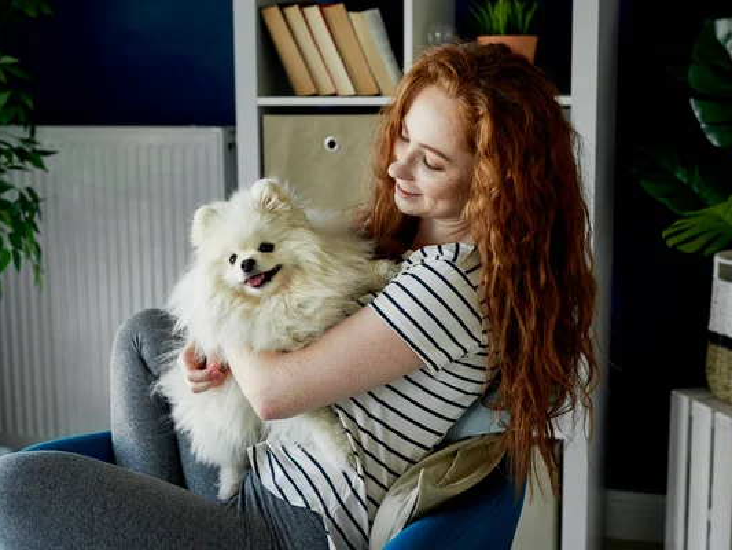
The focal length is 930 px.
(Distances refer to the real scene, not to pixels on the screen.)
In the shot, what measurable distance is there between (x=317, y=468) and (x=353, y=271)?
29 cm

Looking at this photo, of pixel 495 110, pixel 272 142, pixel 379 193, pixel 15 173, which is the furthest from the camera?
pixel 15 173

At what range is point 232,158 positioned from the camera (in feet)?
9.06

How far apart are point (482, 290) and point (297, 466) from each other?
0.37 metres

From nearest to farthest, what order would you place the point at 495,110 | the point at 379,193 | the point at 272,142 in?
the point at 495,110, the point at 379,193, the point at 272,142

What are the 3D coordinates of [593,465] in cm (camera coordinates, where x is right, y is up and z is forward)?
(60, -50, 244)

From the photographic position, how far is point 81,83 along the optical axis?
9.82 ft

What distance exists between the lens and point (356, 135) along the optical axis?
2.26m

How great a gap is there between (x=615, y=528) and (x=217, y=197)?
1.56 meters

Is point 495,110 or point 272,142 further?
point 272,142

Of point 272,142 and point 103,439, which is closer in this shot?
point 103,439

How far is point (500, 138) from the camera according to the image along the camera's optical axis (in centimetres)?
127

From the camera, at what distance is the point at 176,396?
1.55m

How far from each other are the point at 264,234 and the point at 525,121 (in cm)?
41

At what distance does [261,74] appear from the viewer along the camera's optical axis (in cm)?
232

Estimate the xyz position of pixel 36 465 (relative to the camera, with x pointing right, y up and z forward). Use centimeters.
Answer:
(-46, -26, 129)

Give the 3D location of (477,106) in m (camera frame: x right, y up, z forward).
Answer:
(0.15, 0.23, 1.29)

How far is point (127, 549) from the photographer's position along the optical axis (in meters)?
1.26

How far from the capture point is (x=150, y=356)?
160 cm

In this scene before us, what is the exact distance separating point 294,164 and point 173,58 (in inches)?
32.6

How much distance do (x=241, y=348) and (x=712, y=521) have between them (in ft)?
4.77

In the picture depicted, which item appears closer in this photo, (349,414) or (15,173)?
(349,414)

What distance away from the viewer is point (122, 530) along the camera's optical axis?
4.14 ft
